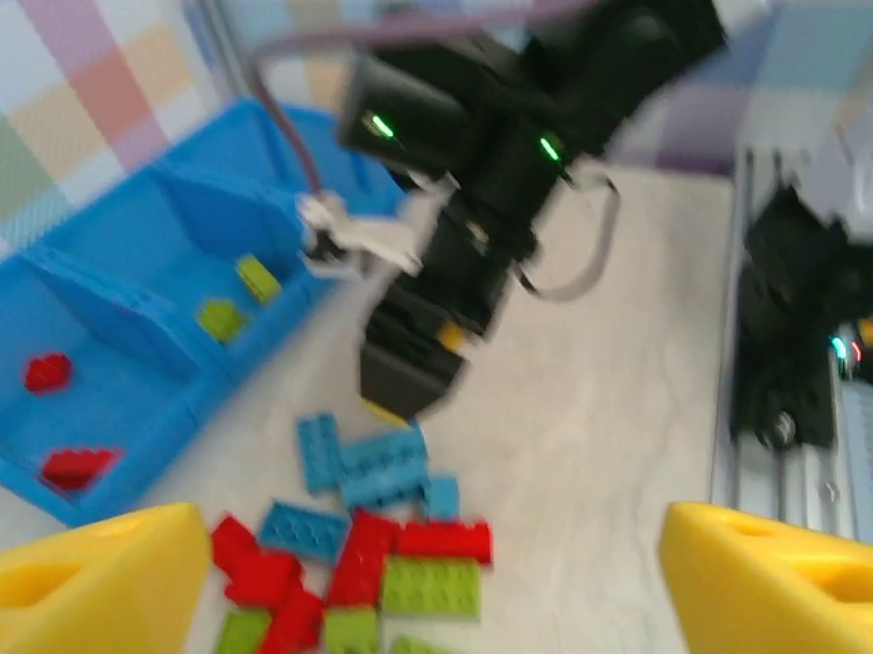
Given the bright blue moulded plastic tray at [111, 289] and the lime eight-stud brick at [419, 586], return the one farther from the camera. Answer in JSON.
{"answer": "bright blue moulded plastic tray"}

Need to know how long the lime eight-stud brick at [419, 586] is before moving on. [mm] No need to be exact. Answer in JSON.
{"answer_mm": 63}

